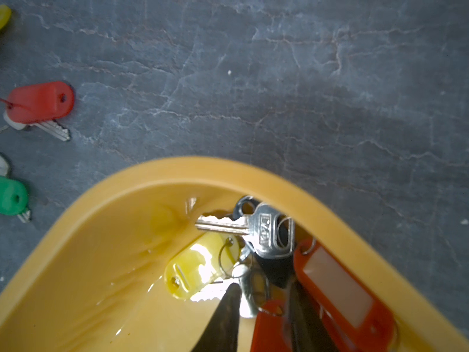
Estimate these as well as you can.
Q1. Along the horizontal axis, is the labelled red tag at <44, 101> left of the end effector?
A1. Yep.

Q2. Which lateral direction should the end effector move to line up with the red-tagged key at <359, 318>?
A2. Right.

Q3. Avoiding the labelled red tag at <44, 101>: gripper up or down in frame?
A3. Down.

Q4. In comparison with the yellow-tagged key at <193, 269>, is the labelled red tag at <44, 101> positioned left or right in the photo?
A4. Left.

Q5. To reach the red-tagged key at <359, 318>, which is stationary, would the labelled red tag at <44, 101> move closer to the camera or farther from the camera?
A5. Closer.

